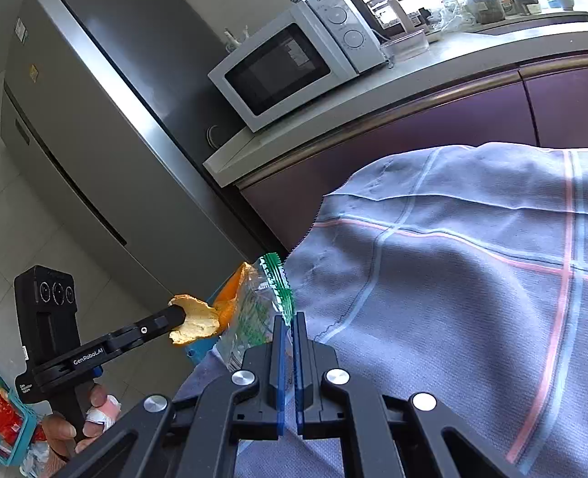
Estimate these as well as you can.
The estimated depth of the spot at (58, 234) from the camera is 103 cm.
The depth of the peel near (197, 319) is 22 cm.
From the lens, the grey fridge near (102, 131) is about 58 cm away.
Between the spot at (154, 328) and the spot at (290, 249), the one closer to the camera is the spot at (154, 328).
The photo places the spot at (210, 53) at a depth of 84 cm.
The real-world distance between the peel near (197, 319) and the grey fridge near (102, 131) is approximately 67 cm.
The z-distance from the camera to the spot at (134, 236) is 86 cm.
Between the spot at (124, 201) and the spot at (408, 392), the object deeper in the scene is the spot at (124, 201).
